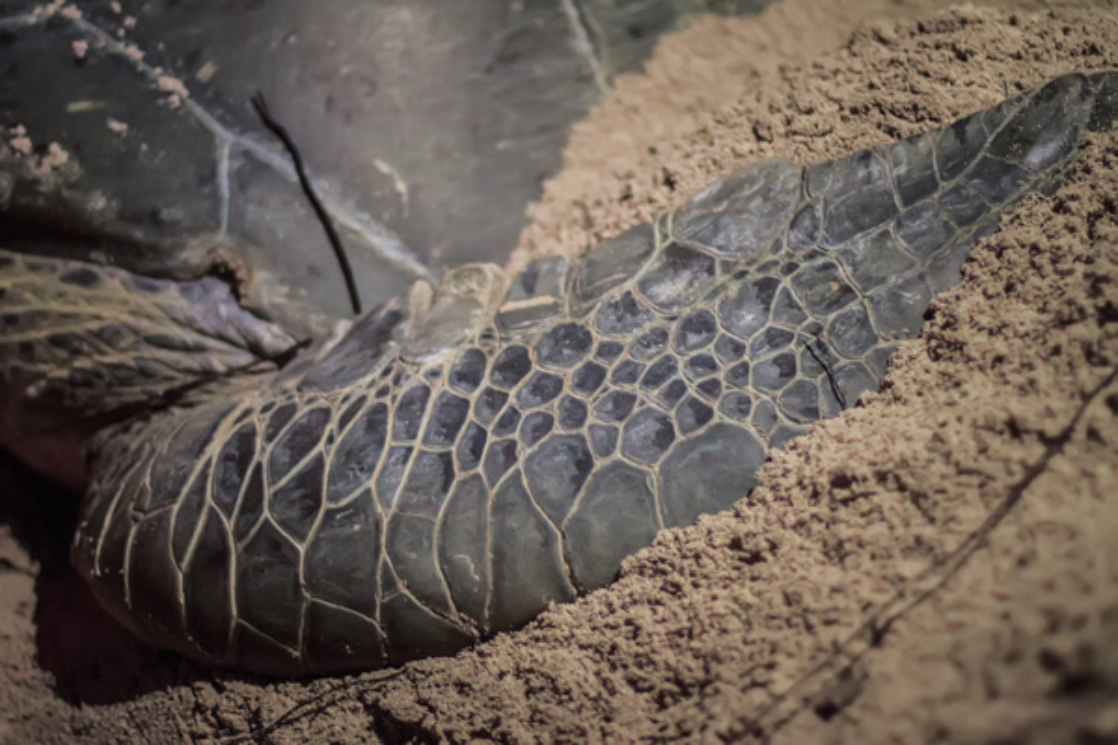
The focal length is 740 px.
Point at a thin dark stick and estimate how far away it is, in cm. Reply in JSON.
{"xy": [312, 198], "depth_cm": 32.6}
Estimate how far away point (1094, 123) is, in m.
0.227
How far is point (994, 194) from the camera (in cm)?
23.1
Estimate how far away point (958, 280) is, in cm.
22.6
